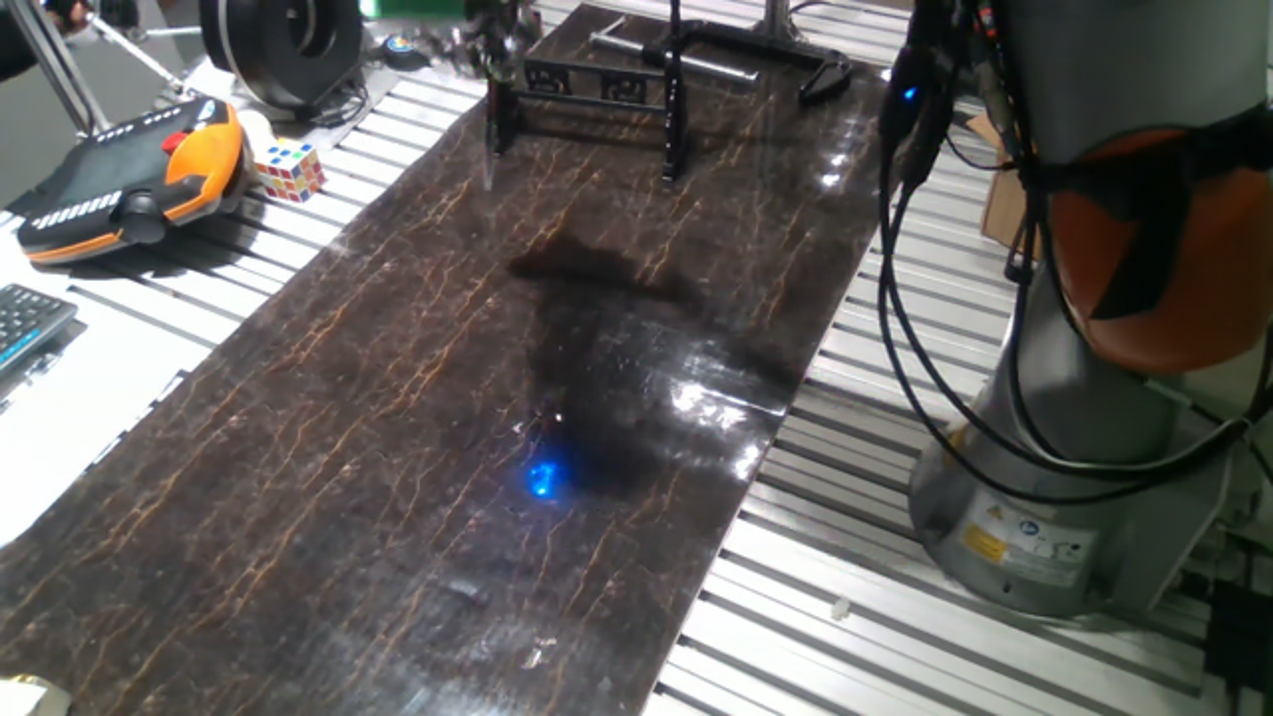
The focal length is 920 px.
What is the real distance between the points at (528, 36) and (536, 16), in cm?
1.9
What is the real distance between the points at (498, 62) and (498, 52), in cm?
2.4
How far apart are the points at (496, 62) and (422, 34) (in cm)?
7.3
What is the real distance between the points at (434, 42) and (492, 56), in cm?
5.7
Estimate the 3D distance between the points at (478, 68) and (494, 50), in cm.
5.7
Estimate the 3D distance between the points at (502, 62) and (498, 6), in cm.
9.8
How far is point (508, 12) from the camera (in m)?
0.83
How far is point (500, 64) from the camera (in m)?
0.89
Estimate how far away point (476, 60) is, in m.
0.90
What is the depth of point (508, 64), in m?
0.91
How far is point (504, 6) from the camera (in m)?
0.81
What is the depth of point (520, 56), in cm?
87.3
